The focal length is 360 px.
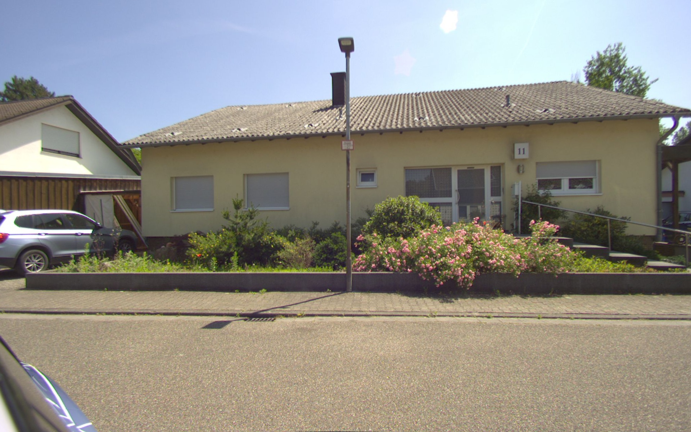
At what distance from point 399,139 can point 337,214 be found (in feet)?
9.88

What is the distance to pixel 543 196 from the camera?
999cm

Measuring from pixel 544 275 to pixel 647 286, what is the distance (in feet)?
6.09

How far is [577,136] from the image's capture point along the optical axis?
1022 cm

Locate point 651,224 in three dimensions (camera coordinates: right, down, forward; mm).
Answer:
(8543, 267, 9846)

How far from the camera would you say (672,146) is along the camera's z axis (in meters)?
10.8

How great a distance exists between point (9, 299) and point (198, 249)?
3.81 m

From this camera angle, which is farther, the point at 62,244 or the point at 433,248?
the point at 62,244

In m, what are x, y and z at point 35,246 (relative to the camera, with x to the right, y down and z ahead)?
(-7.97, 0.81, 9.38)

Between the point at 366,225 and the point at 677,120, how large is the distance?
327 inches

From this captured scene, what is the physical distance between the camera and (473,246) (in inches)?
266

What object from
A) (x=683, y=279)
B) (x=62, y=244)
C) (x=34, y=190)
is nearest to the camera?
(x=683, y=279)

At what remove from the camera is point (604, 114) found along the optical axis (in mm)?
9426

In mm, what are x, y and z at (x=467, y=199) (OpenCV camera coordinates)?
(3948, -463, 11157)

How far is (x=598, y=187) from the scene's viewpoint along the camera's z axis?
10.3 metres

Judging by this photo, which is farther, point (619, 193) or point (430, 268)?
point (619, 193)

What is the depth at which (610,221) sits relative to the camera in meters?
9.52

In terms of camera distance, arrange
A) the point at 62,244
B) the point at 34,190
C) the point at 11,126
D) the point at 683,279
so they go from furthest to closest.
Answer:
the point at 11,126 > the point at 34,190 > the point at 62,244 > the point at 683,279

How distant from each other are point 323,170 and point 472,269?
623 cm

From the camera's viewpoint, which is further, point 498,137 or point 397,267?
point 498,137

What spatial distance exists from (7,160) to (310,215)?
12883 millimetres

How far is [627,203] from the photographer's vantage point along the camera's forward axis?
9971mm

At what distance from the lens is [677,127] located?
9.25 metres
